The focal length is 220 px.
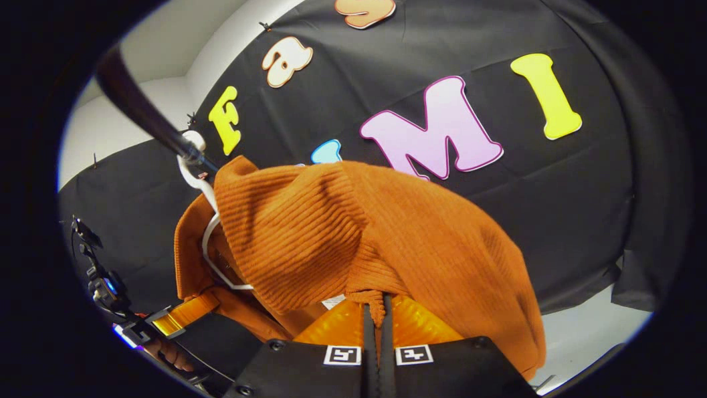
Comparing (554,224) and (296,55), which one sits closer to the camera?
(554,224)

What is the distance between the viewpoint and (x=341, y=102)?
2.041ft

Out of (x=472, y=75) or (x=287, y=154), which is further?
(x=287, y=154)

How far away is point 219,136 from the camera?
904mm

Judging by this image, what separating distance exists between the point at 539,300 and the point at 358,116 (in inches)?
50.58

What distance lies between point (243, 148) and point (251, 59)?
48.1 centimetres

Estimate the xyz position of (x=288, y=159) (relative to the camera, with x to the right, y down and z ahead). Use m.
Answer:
(-0.249, -0.167, 0.780)

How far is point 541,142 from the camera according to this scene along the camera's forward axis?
40.8 centimetres

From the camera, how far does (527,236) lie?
1.729 ft

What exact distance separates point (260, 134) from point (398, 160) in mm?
580

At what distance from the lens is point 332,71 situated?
23.40 inches

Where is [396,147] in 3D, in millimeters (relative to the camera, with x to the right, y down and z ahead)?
(122, -169, 595)

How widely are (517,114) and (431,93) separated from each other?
0.844 ft

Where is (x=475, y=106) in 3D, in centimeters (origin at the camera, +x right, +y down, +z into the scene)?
(32.4, -28.6, 46.0)

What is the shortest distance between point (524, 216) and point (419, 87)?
547 mm

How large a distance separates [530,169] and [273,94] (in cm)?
93.2

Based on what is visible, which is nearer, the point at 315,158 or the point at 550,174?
the point at 550,174

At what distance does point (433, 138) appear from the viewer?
54.1cm

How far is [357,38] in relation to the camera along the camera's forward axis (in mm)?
515

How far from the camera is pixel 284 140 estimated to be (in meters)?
0.76

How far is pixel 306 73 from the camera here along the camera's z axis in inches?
24.84
